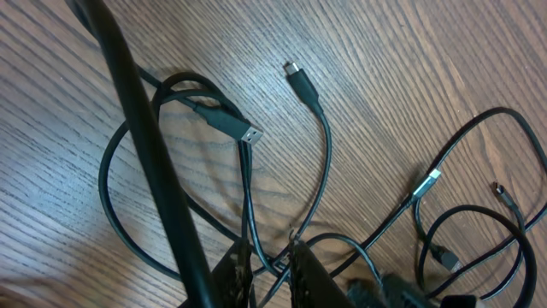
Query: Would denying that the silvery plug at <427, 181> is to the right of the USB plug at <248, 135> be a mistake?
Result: yes
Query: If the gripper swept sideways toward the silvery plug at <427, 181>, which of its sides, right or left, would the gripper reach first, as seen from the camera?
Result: left
